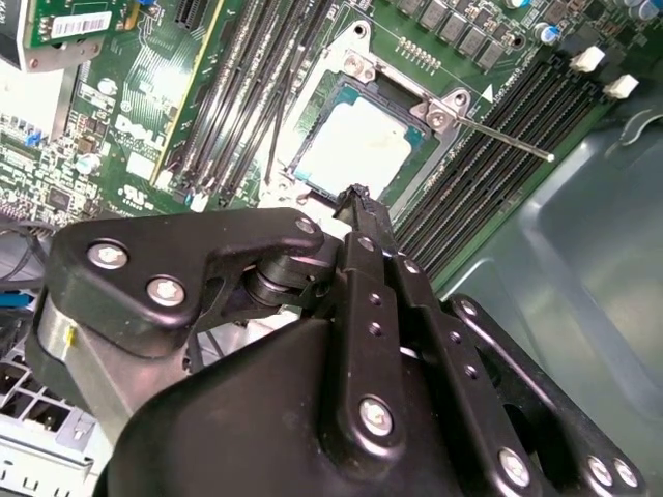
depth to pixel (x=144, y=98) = 203 millimeters
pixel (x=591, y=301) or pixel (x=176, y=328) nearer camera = Pixel (x=176, y=328)
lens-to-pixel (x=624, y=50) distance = 180 millimeters
